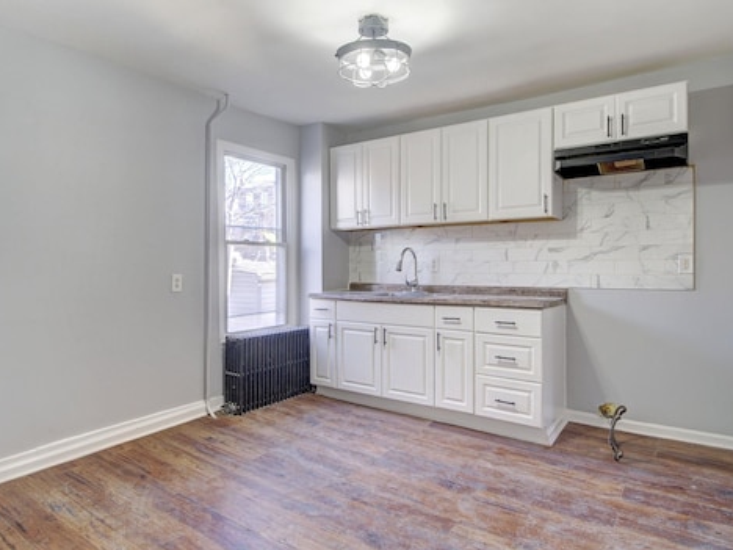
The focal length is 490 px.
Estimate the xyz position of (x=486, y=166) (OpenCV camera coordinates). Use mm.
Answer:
(871, -785, 3541)

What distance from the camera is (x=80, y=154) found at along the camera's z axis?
288 cm

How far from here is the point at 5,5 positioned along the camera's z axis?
2.35 m

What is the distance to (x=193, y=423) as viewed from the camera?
3430 mm

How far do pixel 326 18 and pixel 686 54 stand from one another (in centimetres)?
218

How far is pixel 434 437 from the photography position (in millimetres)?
3219

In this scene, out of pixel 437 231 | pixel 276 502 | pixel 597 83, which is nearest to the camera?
pixel 276 502

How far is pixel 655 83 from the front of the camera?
10.4 feet

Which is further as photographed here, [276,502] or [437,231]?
[437,231]

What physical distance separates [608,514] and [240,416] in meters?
2.47

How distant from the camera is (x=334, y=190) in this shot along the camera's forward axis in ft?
14.3

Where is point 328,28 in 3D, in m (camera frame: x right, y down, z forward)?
(-0.20, -1.31, 2.58)

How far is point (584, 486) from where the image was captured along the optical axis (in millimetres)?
2529

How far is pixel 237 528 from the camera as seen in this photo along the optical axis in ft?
6.97

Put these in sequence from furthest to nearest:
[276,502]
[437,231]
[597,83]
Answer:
[437,231], [597,83], [276,502]

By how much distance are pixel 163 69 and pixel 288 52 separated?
91 cm

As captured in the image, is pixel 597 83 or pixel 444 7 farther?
pixel 597 83

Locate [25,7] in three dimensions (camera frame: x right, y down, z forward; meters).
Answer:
(-1.67, -1.31, 2.37)

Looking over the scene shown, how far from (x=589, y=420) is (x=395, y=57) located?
2746 mm

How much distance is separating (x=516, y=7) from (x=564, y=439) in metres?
2.57

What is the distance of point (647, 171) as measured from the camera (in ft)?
10.6

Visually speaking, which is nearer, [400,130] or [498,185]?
[498,185]

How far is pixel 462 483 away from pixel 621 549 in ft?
2.57
